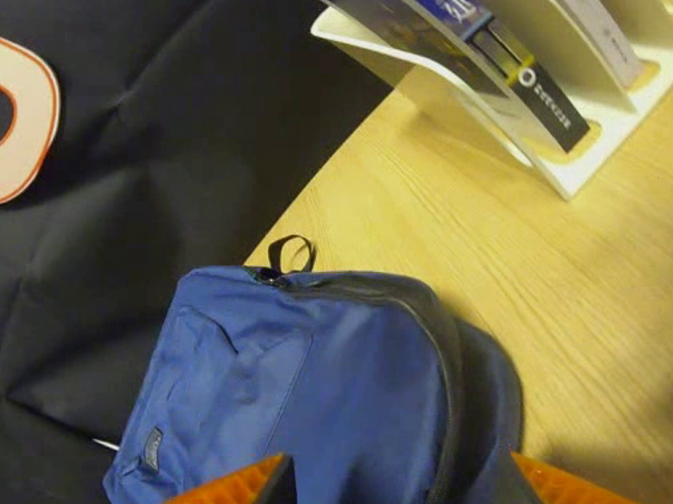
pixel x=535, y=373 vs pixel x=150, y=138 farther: pixel x=150, y=138
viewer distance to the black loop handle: 22.5 in
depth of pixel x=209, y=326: 14.9 in
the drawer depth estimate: not visible
